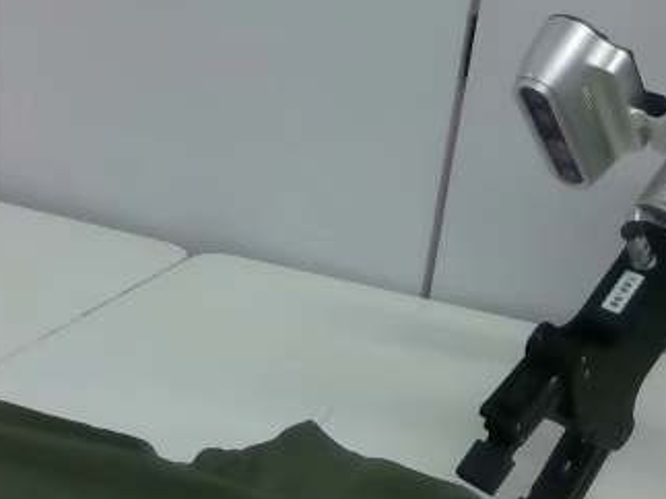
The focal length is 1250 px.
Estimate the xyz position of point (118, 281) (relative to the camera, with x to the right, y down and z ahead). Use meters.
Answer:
(-0.152, 0.022, 0.881)

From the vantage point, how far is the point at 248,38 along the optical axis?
0.932 metres

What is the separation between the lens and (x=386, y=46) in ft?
2.957

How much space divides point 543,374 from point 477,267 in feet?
1.115

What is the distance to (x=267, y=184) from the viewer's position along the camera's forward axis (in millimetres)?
956

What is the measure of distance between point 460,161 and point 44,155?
34.0cm

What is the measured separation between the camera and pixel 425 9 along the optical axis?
34.92 inches

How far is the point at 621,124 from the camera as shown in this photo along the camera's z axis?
649mm

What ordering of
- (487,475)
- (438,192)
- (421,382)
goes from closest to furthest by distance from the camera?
(487,475)
(421,382)
(438,192)

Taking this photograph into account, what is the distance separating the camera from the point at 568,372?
578mm

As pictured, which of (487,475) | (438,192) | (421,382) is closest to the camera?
(487,475)

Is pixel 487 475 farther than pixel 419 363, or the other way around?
pixel 419 363

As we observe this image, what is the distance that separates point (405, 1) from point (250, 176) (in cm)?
17.4

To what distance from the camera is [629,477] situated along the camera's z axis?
2.263 feet

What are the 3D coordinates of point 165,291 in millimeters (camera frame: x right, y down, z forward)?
(-117, 29, 876)

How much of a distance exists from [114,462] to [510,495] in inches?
8.00

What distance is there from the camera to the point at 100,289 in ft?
2.830

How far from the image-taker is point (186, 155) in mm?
971

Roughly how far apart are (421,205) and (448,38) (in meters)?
0.119

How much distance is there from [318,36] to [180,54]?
110 mm

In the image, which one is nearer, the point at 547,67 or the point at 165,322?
the point at 547,67

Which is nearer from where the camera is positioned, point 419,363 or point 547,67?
point 547,67

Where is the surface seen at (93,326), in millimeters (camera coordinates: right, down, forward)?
(-153, 49, 794)
